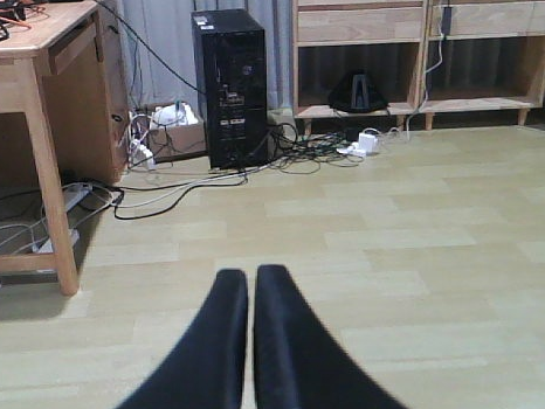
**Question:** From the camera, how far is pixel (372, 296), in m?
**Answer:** 1.672 meters

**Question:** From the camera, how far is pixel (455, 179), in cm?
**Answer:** 234.0 centimeters

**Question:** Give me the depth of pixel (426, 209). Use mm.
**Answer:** 2120 millimeters

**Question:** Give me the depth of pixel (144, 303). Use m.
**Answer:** 1.652 meters

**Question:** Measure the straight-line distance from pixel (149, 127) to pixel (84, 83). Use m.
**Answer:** 0.420 meters

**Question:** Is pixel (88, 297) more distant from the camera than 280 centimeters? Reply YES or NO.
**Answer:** NO

